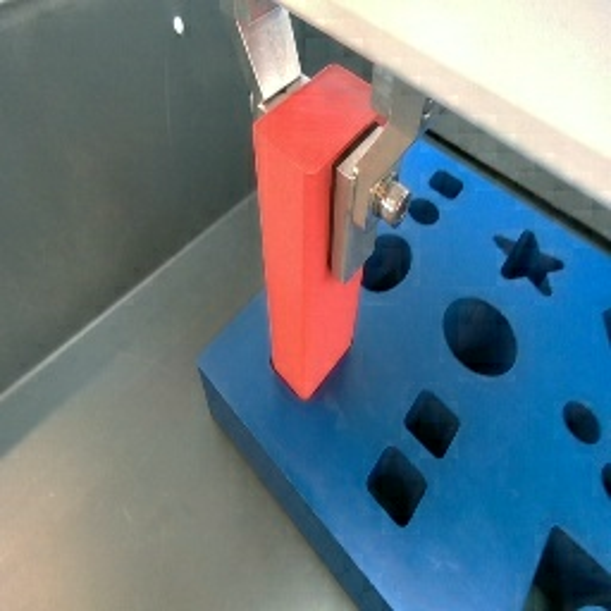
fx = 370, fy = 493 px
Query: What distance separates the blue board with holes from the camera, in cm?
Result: 18.4
